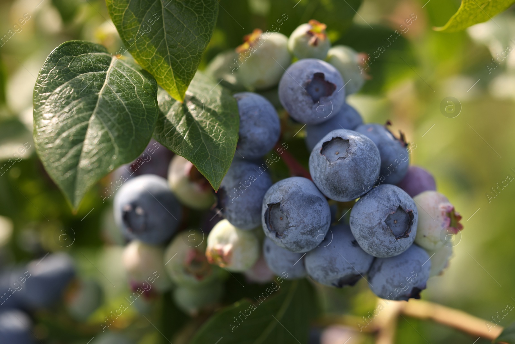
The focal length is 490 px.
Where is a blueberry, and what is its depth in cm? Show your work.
Pixel: (295, 214)
Edge pixels: (284, 179), (307, 251)
Span in the image = sqrt((307 - 284)^2 + (251 - 179)^2) = 76 px
Real span ≈ 1.5 cm
Depth = focal length * real span / span in the image = 490 * 1.5 / 76 = 9.7 cm
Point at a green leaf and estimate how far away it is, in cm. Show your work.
Pixel: (90, 115)
Edge pixels: (73, 206), (103, 47)
Span in the image = sqrt((103 - 73)^2 + (206 - 47)^2) = 162 px
Real span ≈ 3.0 cm
Depth = focal length * real span / span in the image = 490 * 3.0 / 162 = 9.1 cm
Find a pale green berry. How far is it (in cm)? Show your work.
Pixel: (262, 60)
Edge pixels: (246, 87), (278, 32)
Span in the image = sqrt((278 - 246)^2 + (87 - 32)^2) = 64 px
Real span ≈ 1.5 cm
Depth = focal length * real span / span in the image = 490 * 1.5 / 64 = 11.5 cm
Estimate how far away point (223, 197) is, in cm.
10.9
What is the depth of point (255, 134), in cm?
10.7
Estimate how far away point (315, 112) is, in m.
0.109
